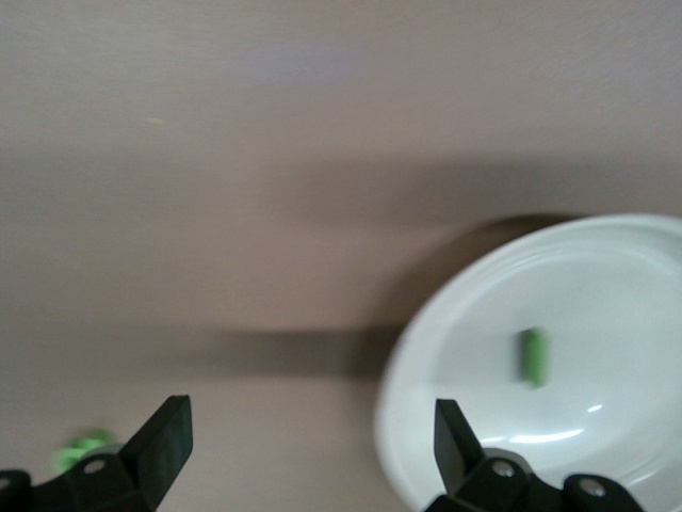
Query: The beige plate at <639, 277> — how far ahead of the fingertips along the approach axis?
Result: 3.9 centimeters
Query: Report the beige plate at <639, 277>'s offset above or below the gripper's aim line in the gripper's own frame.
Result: 4.6 centimeters up
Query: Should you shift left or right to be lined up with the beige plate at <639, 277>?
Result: right
